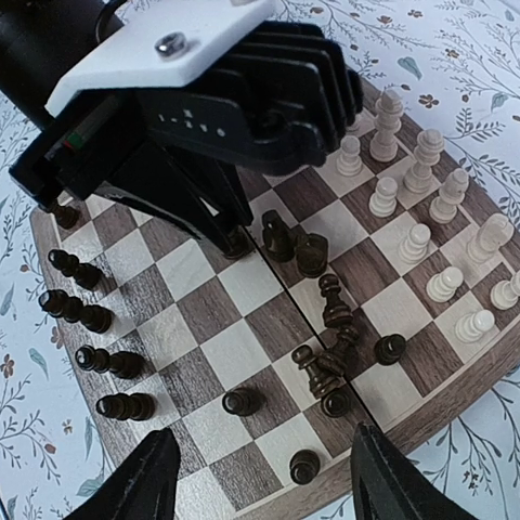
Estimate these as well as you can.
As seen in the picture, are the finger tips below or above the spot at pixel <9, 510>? The finger tips appear above the spot at pixel <9, 510> in the picture.
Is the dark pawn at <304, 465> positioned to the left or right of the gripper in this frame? right
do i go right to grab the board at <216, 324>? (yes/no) No
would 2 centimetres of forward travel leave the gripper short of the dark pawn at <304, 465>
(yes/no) Yes
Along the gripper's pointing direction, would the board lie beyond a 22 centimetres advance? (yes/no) No
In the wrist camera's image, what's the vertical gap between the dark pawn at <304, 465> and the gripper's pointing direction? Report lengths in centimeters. The dark pawn at <304, 465> is 6.1 centimetres down.
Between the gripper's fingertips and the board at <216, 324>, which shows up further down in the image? In the image, the gripper's fingertips appear further down.
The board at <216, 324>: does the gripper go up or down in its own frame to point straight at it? It's down in the gripper's frame.
